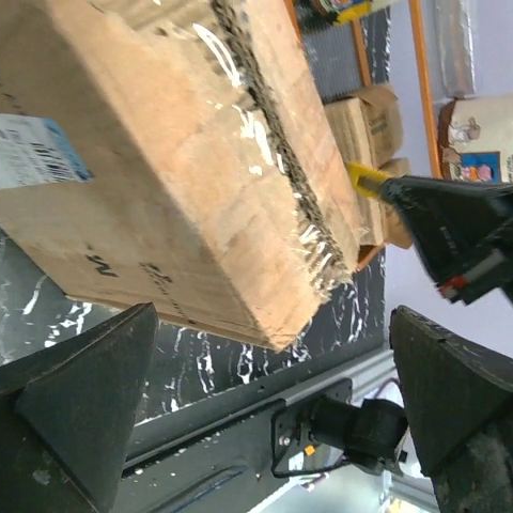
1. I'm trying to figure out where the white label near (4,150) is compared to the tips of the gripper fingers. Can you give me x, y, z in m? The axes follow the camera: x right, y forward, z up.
(-0.126, 0.044, 0.071)
